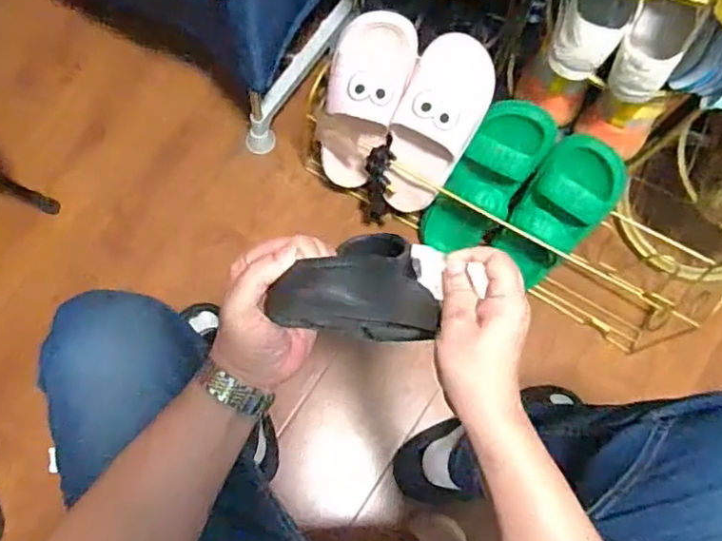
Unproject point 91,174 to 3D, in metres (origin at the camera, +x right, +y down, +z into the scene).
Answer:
(-0.452, -0.161, 0.988)

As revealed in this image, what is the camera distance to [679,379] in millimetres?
980

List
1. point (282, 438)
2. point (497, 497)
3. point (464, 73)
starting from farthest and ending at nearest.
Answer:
point (282, 438), point (464, 73), point (497, 497)

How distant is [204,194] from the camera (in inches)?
39.71

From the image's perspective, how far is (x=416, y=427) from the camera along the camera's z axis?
0.940m

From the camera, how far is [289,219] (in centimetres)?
99.9

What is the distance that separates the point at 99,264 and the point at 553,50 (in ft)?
2.349

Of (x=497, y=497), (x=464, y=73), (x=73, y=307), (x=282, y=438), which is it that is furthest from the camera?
(x=282, y=438)

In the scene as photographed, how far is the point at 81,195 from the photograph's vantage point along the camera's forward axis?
97.7 centimetres

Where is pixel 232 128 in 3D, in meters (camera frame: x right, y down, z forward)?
(-0.224, -0.244, 1.048)

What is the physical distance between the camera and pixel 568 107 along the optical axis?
86.7 centimetres

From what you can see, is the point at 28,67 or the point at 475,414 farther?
the point at 28,67

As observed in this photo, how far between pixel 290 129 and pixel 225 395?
0.693 meters

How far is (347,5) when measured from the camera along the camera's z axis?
3.399 ft

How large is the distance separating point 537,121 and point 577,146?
0.210ft

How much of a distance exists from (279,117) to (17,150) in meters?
0.439

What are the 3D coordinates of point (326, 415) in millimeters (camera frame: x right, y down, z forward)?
(-56, 229, 947)

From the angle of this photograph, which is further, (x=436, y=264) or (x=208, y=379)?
(x=436, y=264)

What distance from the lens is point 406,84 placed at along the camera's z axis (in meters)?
0.842

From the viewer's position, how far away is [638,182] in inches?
43.51

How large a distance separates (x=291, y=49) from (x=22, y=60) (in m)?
0.461

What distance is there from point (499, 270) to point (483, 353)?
0.223 ft

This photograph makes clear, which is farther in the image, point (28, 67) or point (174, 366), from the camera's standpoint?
point (28, 67)
